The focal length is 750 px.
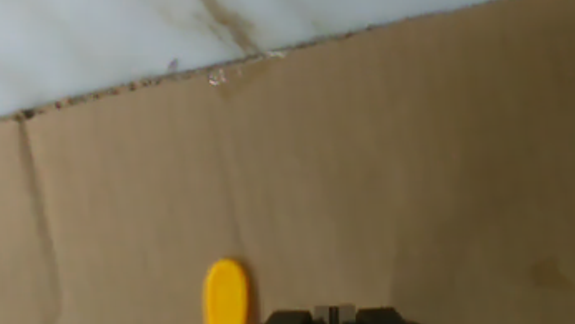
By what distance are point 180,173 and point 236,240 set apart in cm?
3.5

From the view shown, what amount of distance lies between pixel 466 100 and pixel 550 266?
0.070m

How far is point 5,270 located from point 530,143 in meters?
0.216

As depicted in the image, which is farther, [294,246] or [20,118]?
[20,118]

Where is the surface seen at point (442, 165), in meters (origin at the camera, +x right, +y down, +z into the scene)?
(0.059, 0.001, 0.283)

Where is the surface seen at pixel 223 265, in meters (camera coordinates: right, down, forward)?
(-0.025, 0.040, 0.301)

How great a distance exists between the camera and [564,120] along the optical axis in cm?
27.3

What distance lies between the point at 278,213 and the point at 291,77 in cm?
5.4

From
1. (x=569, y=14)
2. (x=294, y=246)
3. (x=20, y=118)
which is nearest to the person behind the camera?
(x=569, y=14)

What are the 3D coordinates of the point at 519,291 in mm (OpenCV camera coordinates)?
(87, 49, 280)

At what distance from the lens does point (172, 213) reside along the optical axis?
1.002 ft

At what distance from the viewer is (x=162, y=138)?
1.001ft

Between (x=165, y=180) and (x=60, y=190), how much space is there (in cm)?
4.4

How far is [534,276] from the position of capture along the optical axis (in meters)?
0.279

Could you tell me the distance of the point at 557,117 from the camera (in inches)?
10.78

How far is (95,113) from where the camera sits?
310 millimetres

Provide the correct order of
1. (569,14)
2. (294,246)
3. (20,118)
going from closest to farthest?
1. (569,14)
2. (294,246)
3. (20,118)

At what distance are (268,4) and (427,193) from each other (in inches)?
3.84

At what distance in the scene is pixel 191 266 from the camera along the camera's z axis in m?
0.305

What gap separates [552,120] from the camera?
0.899 ft

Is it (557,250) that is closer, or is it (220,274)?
(557,250)

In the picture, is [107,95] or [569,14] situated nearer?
[569,14]

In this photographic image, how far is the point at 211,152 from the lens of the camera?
0.988ft
